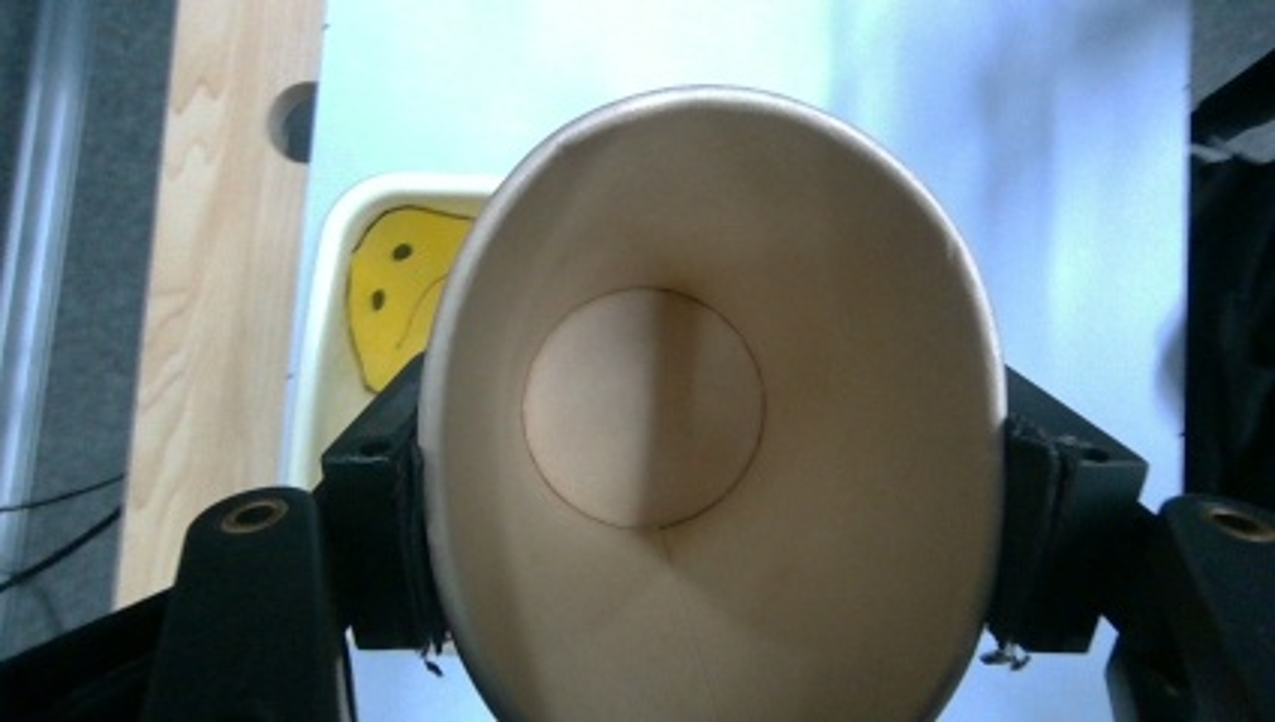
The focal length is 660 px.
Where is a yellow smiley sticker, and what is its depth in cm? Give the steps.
Location: (410, 245)
Edges: (362, 373), (422, 209)
Apparent size = √((422 - 362)² + (373 - 209)²) = 175 px
True size ≈ 6.6 cm
Depth = focal length × true size / apparent size = 660 × 6.6 / 175 = 24.9 cm
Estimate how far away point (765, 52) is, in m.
0.371
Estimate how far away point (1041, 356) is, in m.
0.366
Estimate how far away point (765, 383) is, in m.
0.135
